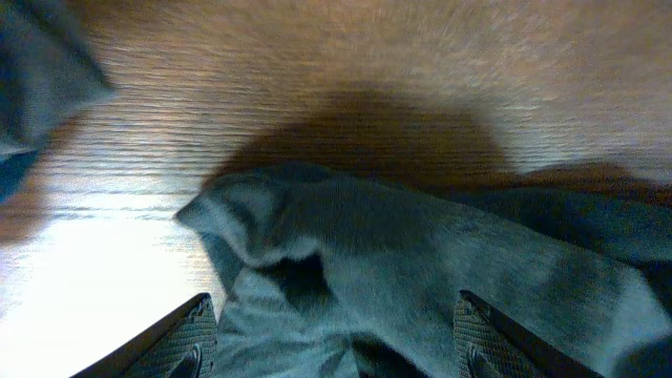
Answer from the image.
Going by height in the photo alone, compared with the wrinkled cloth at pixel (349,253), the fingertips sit lower.
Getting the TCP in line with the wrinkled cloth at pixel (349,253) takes 4 millimetres to the right and 12 millimetres up.
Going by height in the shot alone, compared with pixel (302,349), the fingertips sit higher.
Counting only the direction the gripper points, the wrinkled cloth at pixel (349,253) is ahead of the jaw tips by 11 millimetres.
